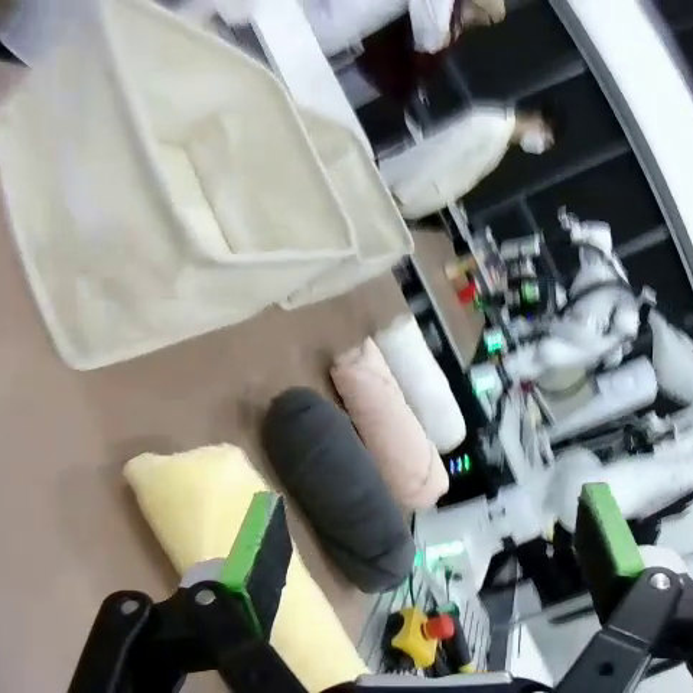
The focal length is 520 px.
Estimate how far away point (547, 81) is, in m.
3.847
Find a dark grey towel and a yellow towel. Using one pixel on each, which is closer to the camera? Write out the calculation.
Dark grey towel: pixel (325, 468), depth ≈ 44.2 cm
Yellow towel: pixel (192, 494), depth ≈ 27.6 cm
Compare the depths: 27.6 < 44.2
Closer to the camera: yellow towel
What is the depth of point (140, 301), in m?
0.275
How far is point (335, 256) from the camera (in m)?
0.435
